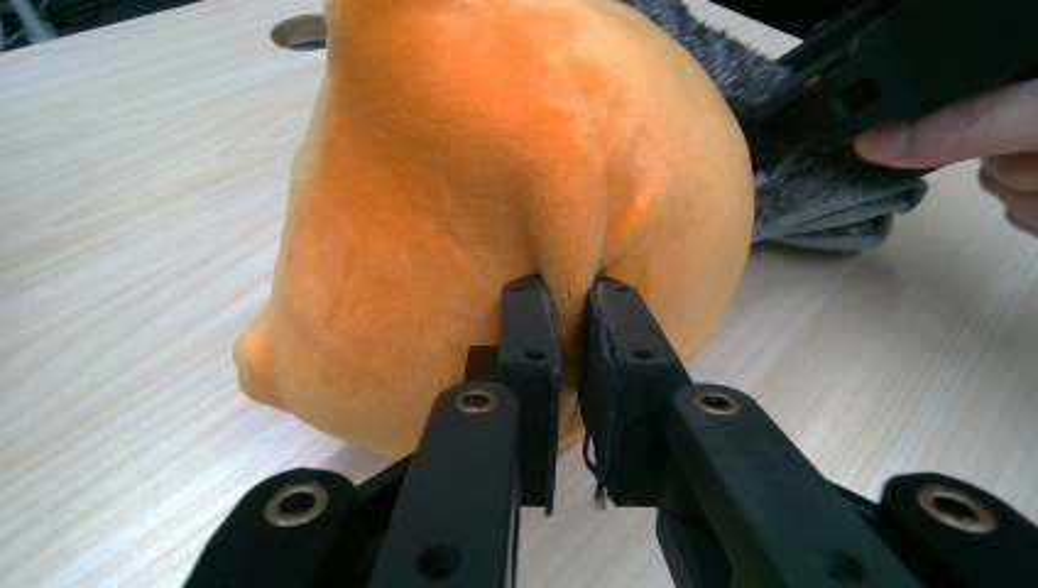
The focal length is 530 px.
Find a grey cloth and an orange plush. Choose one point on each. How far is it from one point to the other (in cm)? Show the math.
Grey cloth: pixel (831, 199), depth ≈ 18.7 cm
Orange plush: pixel (525, 148), depth ≈ 9.2 cm
Gap across the image ≈ 11.0 cm
Depth gap = 18.7 - 9.2 = 9.5 cm
Total distance = √(gap across the image² + depth gap²) = √(11.0² + 9.5²) = 14.5 cm
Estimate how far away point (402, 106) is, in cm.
9.3
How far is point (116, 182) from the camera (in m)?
0.240
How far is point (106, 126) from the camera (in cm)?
26.6
